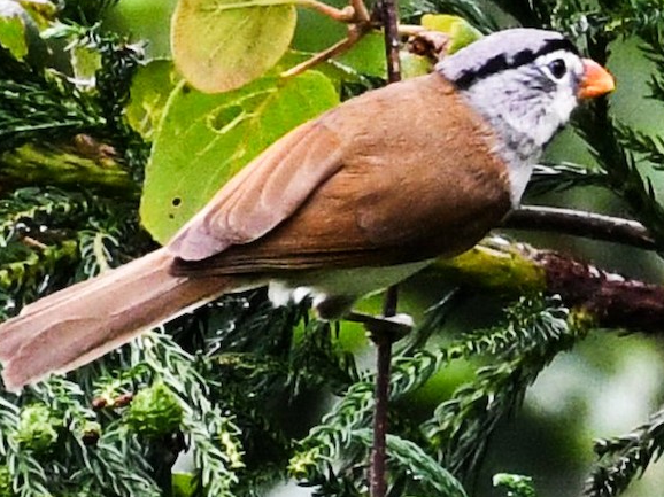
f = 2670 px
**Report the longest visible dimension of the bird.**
Around 0.173 metres

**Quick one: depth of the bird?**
Around 0.696 metres

